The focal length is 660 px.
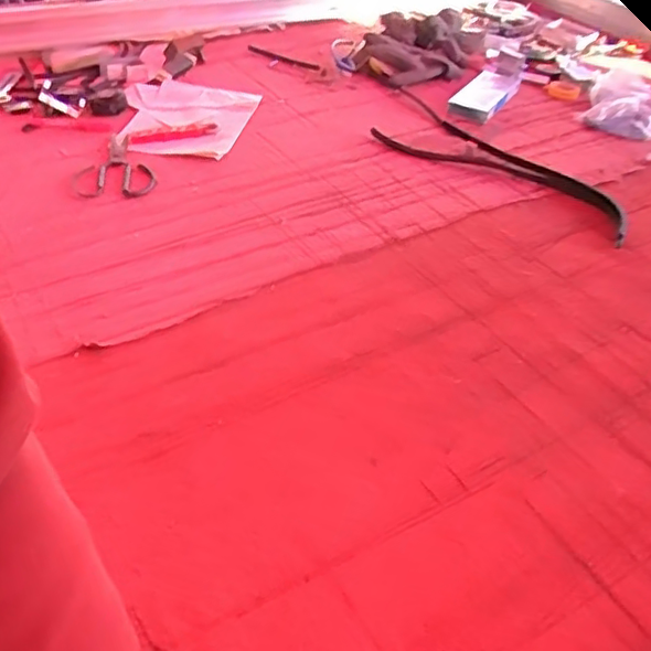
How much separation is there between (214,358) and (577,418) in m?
0.39

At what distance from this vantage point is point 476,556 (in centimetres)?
55.5

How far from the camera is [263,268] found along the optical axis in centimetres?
85.7

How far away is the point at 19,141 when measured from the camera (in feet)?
3.66

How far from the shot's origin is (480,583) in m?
0.54

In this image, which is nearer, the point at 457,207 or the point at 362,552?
the point at 362,552

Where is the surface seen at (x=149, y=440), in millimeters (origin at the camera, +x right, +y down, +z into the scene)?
(-170, 112, 636)

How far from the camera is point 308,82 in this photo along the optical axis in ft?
4.22

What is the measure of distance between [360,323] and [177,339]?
21.2 centimetres

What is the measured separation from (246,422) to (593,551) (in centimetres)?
33.7

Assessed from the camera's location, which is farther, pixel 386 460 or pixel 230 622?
pixel 386 460

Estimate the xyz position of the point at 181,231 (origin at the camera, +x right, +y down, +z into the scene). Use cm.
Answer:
(-20.0, -13.1, 91.5)

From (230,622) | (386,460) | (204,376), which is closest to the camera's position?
(230,622)

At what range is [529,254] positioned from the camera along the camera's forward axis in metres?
0.86

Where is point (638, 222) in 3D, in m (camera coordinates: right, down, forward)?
(0.429, -0.142, 0.902)

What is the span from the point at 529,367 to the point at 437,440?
0.15 metres

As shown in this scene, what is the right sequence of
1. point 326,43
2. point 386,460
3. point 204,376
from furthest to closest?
point 326,43 > point 204,376 > point 386,460

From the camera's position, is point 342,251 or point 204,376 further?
point 342,251

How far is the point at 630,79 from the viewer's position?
3.560 ft

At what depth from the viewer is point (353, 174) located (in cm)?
102.6

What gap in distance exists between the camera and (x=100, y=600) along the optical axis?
0.28 meters

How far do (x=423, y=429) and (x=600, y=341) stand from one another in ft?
0.81

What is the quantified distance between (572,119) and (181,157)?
64.3 cm
